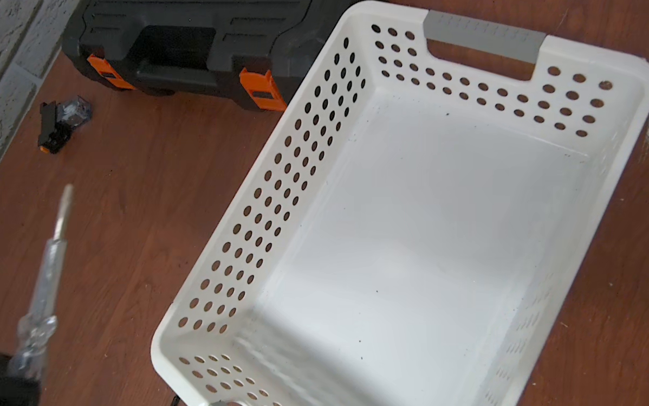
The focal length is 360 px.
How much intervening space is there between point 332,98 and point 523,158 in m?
0.158

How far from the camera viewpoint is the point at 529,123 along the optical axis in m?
0.278

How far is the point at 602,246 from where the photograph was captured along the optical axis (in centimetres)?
24.4

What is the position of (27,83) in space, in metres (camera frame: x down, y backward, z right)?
(-0.191, -0.663, -0.514)

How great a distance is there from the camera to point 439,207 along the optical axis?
293mm

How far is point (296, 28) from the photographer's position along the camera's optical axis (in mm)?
318

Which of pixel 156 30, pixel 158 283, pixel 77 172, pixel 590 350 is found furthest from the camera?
pixel 77 172

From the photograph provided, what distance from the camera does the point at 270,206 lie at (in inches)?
11.53

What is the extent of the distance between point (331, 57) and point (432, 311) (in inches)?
7.78

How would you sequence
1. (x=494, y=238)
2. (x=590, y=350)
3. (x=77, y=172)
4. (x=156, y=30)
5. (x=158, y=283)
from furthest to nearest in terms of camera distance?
1. (x=77, y=172)
2. (x=156, y=30)
3. (x=158, y=283)
4. (x=494, y=238)
5. (x=590, y=350)

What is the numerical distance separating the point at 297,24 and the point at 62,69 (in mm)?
441

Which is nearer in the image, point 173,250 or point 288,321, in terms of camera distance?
point 288,321

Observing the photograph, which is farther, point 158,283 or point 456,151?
point 158,283

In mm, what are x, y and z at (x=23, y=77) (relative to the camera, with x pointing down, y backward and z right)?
(-199, -656, -516)

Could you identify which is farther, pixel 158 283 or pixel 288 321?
pixel 158 283

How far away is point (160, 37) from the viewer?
0.421 m

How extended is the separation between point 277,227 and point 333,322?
8.8 cm

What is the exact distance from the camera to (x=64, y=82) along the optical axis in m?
0.554

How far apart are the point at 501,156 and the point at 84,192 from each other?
0.475m

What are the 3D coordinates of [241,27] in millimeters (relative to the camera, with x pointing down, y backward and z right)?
(-148, -345, -75)

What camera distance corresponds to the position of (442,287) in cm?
27.2

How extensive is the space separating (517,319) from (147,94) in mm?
466

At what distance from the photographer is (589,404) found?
0.218 metres
